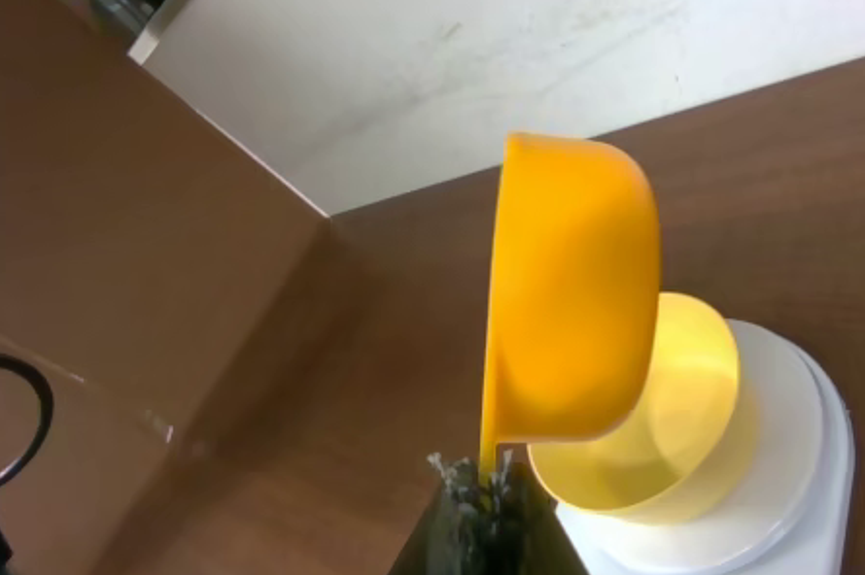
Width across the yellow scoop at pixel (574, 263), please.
Around 2.7cm
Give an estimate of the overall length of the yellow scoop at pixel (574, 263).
Around 5.1cm
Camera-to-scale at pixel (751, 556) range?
Around 27.5cm
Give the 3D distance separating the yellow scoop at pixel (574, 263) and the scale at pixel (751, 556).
Around 24.0cm
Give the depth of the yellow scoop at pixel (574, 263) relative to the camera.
Around 9.8cm
